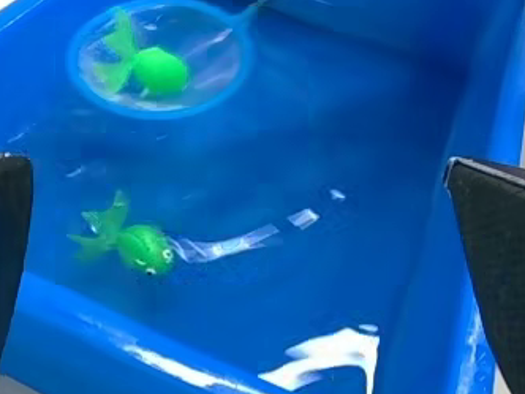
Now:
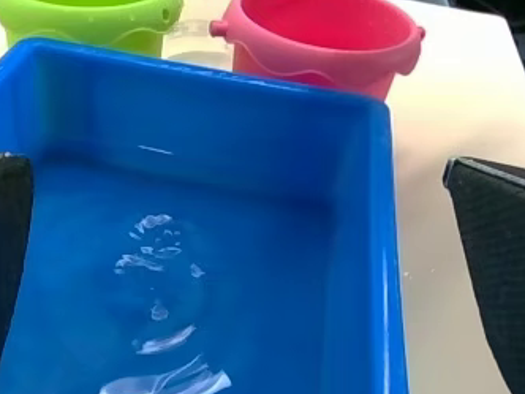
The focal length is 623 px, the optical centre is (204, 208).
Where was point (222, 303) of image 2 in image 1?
[350, 133]
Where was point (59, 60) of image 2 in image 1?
out of view
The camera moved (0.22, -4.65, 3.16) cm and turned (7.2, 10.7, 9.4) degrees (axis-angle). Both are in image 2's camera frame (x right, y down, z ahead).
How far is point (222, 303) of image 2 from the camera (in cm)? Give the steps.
In image 1: (350, 133)
Lens distortion: small
Corrected for the turn = (350, 133) rotated by (-7.2, -10.7, -9.4) degrees = (223, 200)
Disparity in y = 200 - 303 = -103 px
Pixels from centre = 200 - 208 = -8 px
Depth = (focal length * move down - pixels from centre * move ahead) / disparity = (623 * (-4.65) - (-8) * 3.16) / (-103) = (-2896.95 - (-25.28)) / (-103) = -2871.67 / (-103) = 27.9 cm
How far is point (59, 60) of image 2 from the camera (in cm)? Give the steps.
In image 1: out of view, so can't triangulate
Depth: about 32.3 cm
